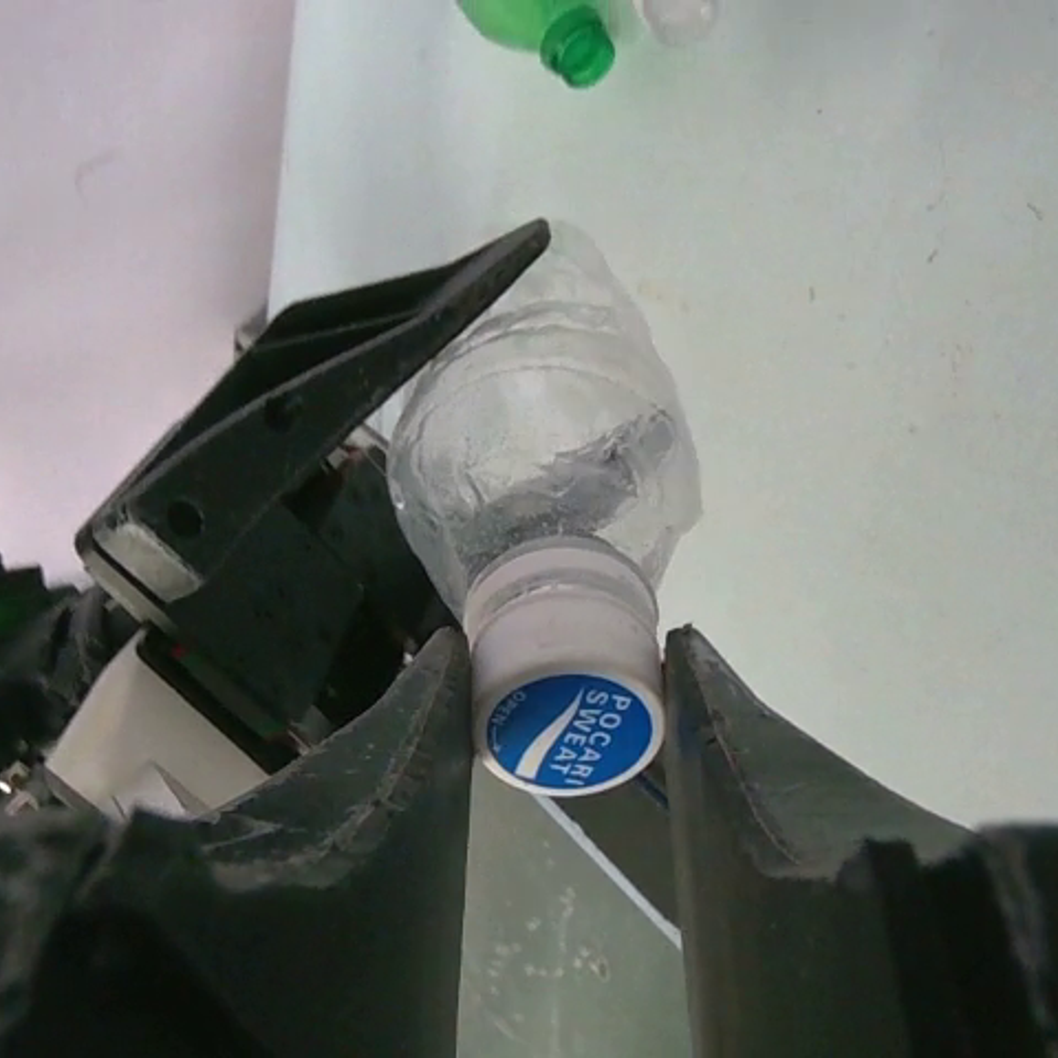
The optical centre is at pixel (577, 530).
(1) camera frame is x right, y down, z forward. where is the green bottle, in mm?
Solution: (1, -207, 420)
